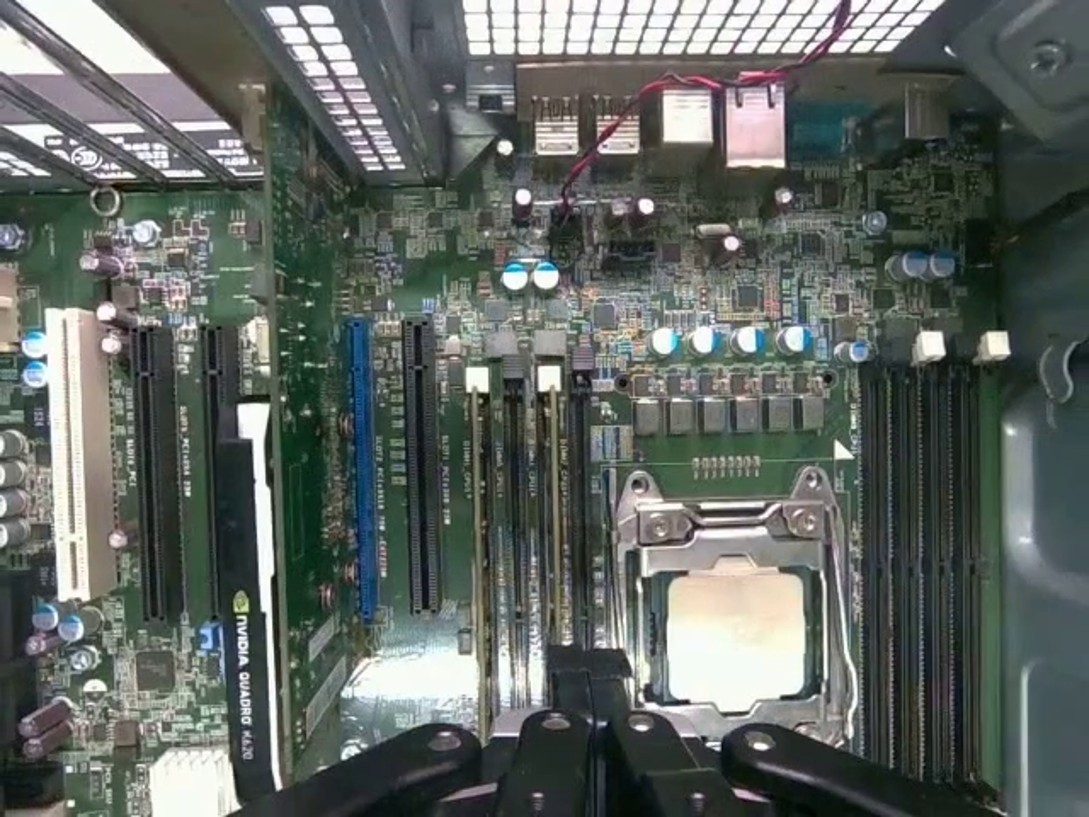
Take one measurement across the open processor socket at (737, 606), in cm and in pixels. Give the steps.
Actual size ≈ 7.2 cm
Endpoints: (621, 610), (844, 604)
Size in the image = √((844 − 621)² + (610 − 604)²) = 223 px
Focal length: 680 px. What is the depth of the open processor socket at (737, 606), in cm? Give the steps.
Depth = focal length × actual size / size in the image = 680 × 7.2 / 223 = 22.0 cm
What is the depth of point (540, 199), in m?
0.210
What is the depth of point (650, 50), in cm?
17.2
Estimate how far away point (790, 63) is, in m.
0.179
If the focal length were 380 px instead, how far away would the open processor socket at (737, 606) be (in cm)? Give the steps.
Depth = focal length × actual size / size in the image = 380 × 7.2 / 223 = 12.3 cm
